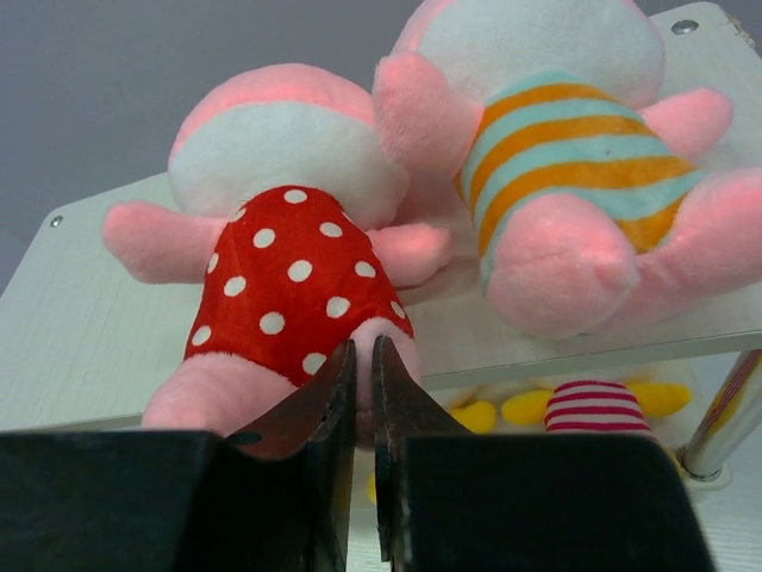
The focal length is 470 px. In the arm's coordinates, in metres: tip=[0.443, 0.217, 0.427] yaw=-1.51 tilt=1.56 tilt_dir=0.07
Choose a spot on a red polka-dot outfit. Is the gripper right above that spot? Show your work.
Red polka-dot outfit: at (294, 274)
Spot straight below the gripper: (416, 411)
Error right in the image ≈ -0.020 m
Error up in the image ≈ 0.024 m
Image right, in the arm's axes = (cos(yaw), sin(yaw)) = (cos(-1.51), sin(-1.51)) = (0.061, -0.998)
Image up, in the arm's axes = (-sin(yaw), cos(yaw)) = (0.998, 0.061)
Move = error right × image right + error up × image up = -0.020 × (0.061, -0.998) + 0.024 × (0.998, 0.061) = (0.023, 0.021) m
Target = tip + move = (0.443, 0.217) + (0.023, 0.021) = (0.466, 0.238) m
Distance to move = √(0.023² + 0.021²) = 0.031 m
Lined up (within 0.02 m)? 0.031 ≥ 0.02, so no
